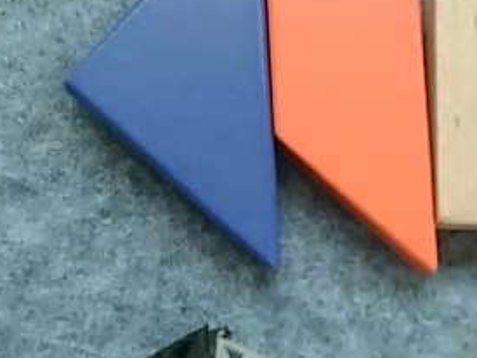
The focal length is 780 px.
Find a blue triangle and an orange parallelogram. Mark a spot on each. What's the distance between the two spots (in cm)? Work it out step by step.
Blue triangle: at (177, 80), depth ≈ 12.7 cm
Orange parallelogram: at (351, 115), depth ≈ 12.7 cm
Difference in the image plane ≈ 2.9 cm
Depth difference = 12.7 − 12.7 = 0.0 cm
Straight-line distance = √(difference in the image plane² + depth difference²) = √(2.9² + 0.0²) = 2.9 cm
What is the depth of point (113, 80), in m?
0.127
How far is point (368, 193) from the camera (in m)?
0.126
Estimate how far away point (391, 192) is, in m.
0.126
